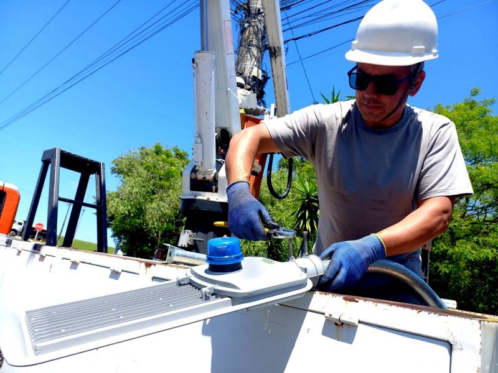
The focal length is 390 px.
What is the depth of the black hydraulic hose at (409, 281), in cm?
137.2
